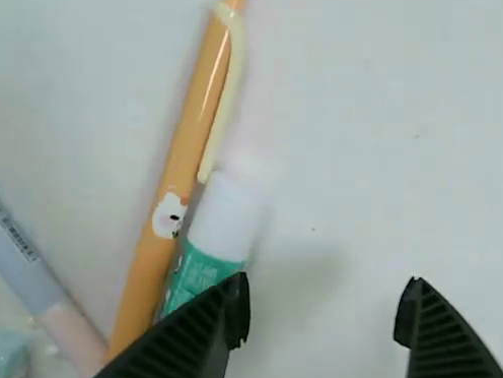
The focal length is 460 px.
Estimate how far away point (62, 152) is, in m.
0.14
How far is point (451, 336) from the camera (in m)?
0.10
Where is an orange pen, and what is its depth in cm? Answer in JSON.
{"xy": [218, 69], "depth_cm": 12.7}
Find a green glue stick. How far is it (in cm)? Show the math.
Pixel: (223, 232)
Endpoints: (184, 243), (243, 265)
Apparent size = sqrt((243 - 184)^2 + (265 - 243)^2) = 63 px
True size: about 1.9 cm
Depth = focal length * true size / apparent size = 460 * 1.9 / 63 = 13.9 cm
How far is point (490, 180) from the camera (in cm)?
13.8
